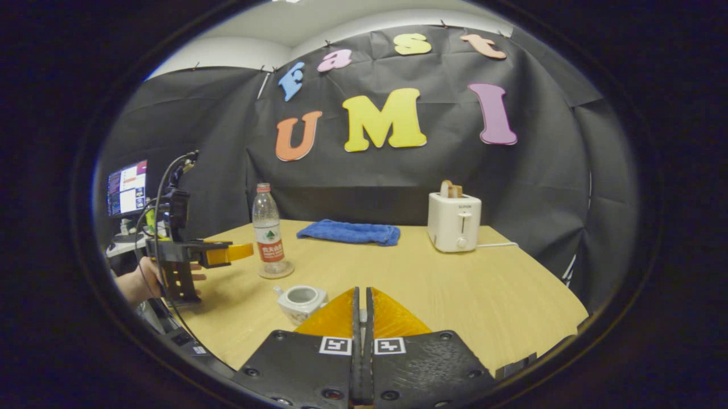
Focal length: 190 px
Find the distance between pixel (253, 258) and the camera. In cm, please. 43.2 cm
Need depth of pixel (462, 272) from the camera. In cm, please. 33.5 cm
Is the camera closer to pixel (230, 127) than to pixel (415, 134)? Write 1 for yes and 0 for no. 0
What's the distance from my viewpoint to pixel (272, 132)? In cm, please. 93.4 cm
What's the camera's distance to pixel (285, 215)? In cm, please. 93.4 cm
Estimate depth: pixel (472, 299). In cm, please. 23.5 cm
Measure pixel (472, 299) to pixel (285, 215), straight line. In cm, please. 95.2 cm
